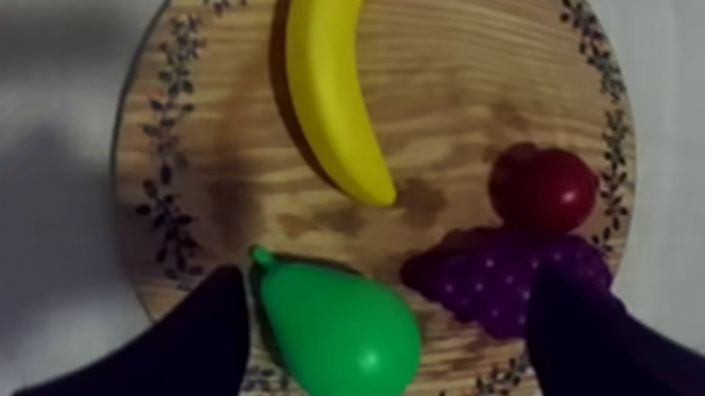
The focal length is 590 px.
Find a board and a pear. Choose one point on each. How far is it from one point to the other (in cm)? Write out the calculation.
Board: at (175, 113), depth ≈ 27.2 cm
Pear: at (335, 335), depth ≈ 25.9 cm
Gap in the image plane ≈ 12.9 cm
Depth gap = 27.2 - 25.9 = 1.3 cm
Straight-line distance = √(gap in the image plane² + depth gap²) = √(12.9² + 1.3²) = 13.0 cm
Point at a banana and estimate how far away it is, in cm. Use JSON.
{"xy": [328, 67], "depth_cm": 26.8}
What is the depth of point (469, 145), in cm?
34.3
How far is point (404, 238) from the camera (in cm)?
33.0
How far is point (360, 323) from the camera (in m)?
0.261
